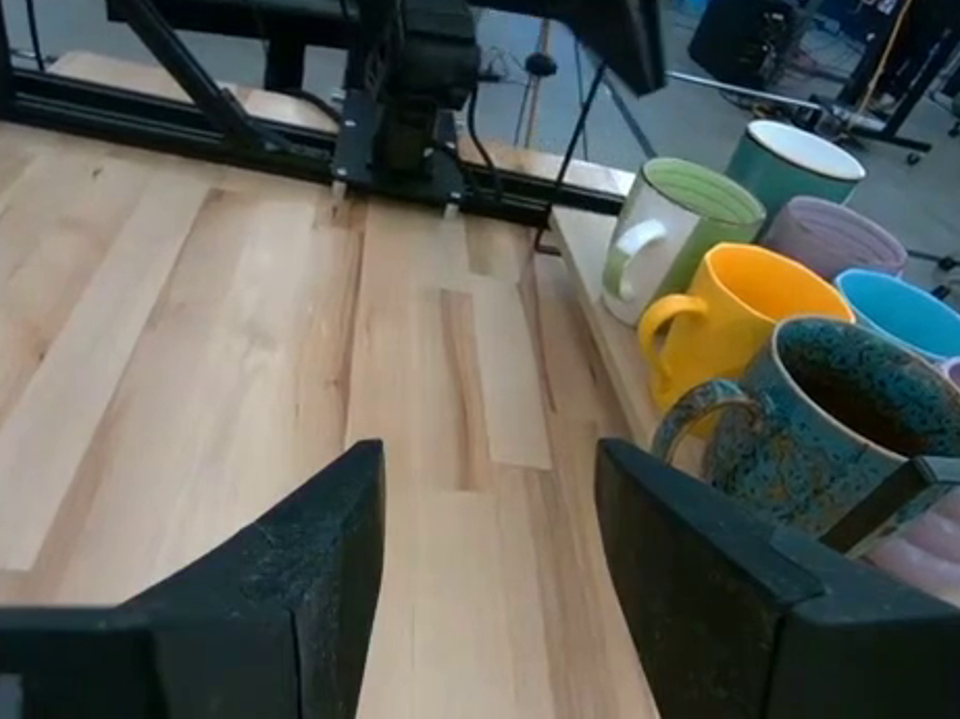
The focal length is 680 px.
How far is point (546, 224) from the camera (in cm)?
67.0
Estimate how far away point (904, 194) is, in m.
3.558
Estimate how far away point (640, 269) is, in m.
0.465
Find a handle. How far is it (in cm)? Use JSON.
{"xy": [644, 232], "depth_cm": 44.9}
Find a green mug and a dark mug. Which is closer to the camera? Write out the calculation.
Green mug: pixel (784, 165), depth: about 50.2 cm
Dark mug: pixel (852, 397), depth: about 35.1 cm
Compare the depths: 35.1 < 50.2
Closer: dark mug
